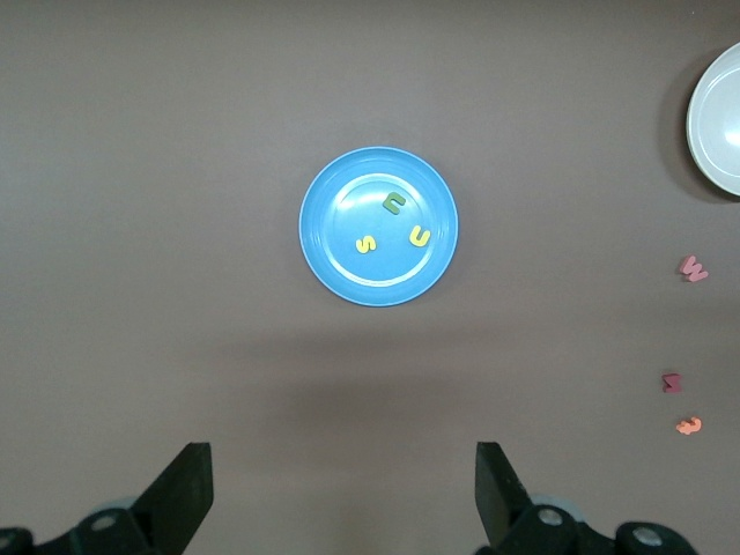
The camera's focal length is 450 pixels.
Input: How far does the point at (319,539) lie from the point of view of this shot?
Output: 62.9 cm
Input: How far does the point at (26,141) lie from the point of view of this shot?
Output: 56.1 cm
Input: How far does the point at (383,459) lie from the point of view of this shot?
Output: 61.6 cm
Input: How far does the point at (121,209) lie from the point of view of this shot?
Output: 57.3 cm
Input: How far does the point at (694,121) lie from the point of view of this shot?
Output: 55.3 cm
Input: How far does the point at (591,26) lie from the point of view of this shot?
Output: 55.5 cm
